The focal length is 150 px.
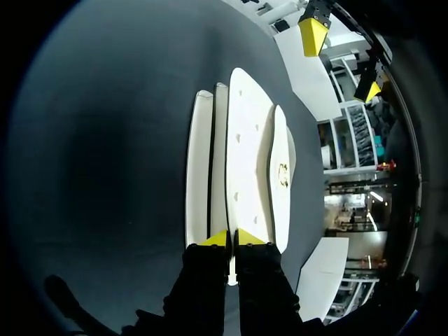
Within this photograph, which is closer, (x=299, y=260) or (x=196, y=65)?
(x=196, y=65)

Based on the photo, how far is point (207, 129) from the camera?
159mm

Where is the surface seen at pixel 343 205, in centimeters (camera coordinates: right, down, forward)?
(279.5, 78.4, 286.9)

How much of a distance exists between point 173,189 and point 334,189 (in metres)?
2.702

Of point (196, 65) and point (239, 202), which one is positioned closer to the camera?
point (239, 202)

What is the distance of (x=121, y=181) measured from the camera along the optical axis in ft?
0.323

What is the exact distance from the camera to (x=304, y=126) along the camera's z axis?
44.8 cm

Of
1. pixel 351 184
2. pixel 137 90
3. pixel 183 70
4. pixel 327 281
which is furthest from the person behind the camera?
pixel 351 184

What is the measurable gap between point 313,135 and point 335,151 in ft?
7.329

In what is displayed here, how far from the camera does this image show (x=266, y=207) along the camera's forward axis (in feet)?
0.462

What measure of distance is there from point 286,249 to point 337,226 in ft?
12.620

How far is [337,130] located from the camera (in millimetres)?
2164

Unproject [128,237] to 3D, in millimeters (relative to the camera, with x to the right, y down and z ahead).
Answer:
(-89, 55, 96)

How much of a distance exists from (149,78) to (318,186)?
606mm

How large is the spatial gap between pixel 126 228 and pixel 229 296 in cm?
17.4

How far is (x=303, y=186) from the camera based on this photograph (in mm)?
378

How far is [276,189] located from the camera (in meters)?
0.148

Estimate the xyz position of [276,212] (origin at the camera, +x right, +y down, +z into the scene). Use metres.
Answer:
(0.045, 0.039, 0.144)

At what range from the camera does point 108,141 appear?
0.296 feet

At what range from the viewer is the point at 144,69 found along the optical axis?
4.30 inches

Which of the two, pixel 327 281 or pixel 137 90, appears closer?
pixel 137 90

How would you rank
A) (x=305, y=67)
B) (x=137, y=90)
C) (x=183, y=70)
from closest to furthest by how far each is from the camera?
(x=137, y=90)
(x=183, y=70)
(x=305, y=67)

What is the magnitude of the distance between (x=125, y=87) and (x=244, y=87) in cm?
12.1
